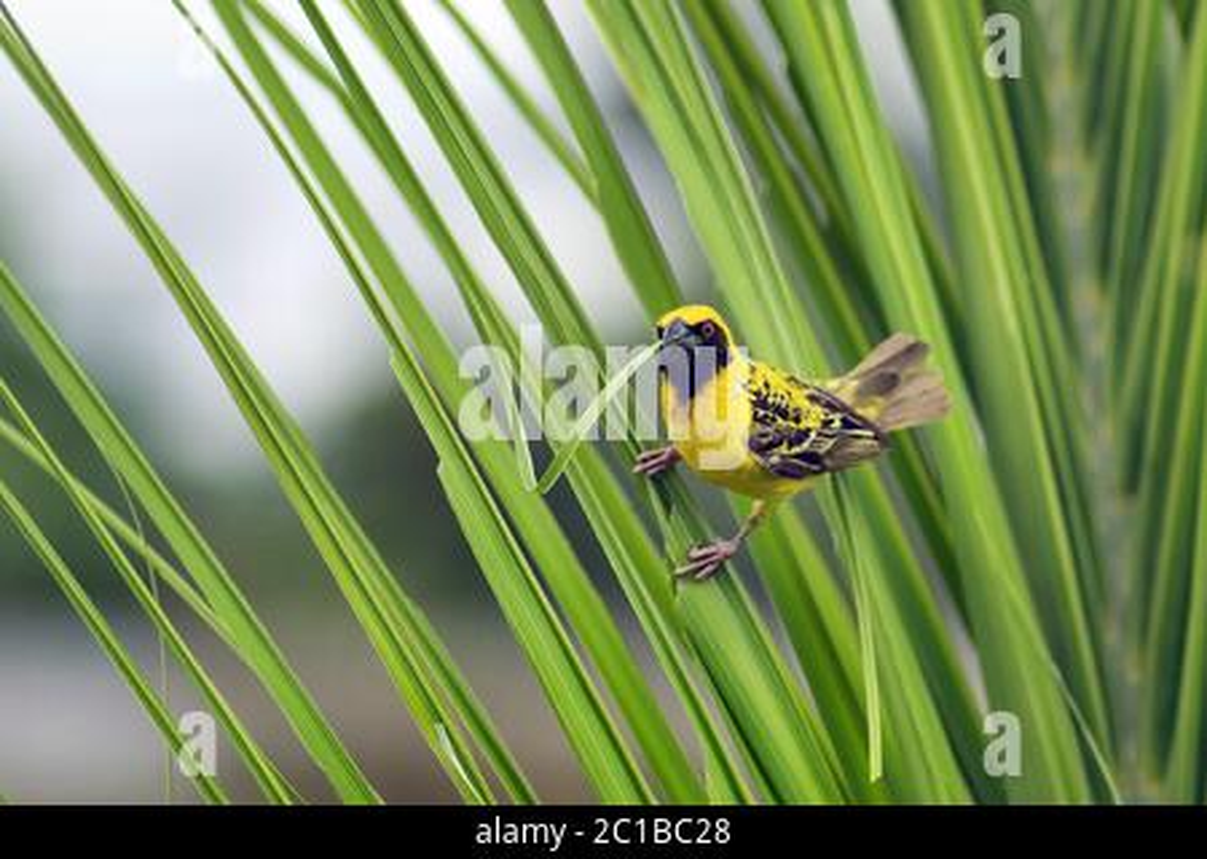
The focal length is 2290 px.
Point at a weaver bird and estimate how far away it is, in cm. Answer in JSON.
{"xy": [776, 417], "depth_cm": 92.1}
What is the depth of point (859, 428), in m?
0.891
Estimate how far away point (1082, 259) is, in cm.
91.0
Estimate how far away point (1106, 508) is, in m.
0.899
